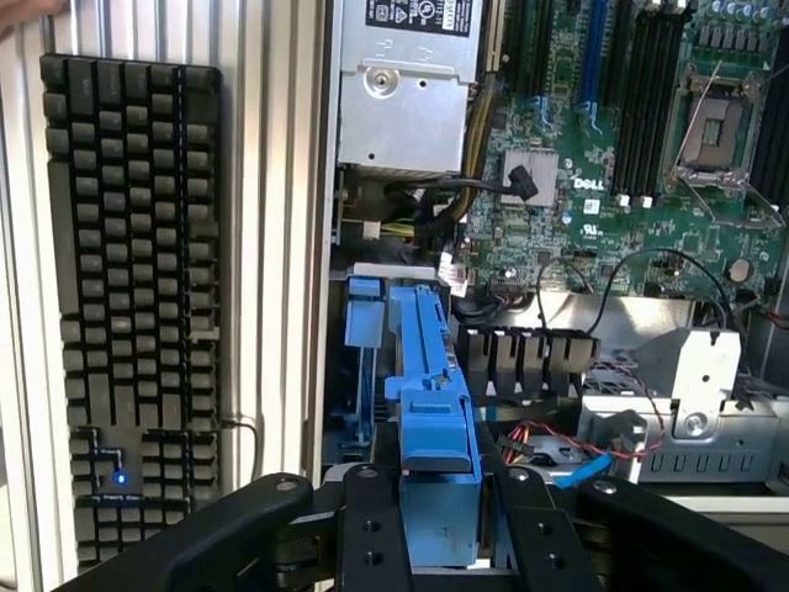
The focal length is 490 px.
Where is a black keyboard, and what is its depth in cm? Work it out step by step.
Location: (132, 126)
Opposite edges: (60, 312), (219, 301)
Size in the image = √((219 - 60)² + (312 - 301)²) = 159 px
True size ≈ 12.2 cm
Distance = focal length · true size / size in the image = 490 · 12.2 / 159 = 37.6 cm
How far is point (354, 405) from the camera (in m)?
0.316
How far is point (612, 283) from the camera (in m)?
0.429
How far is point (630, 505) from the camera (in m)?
0.101
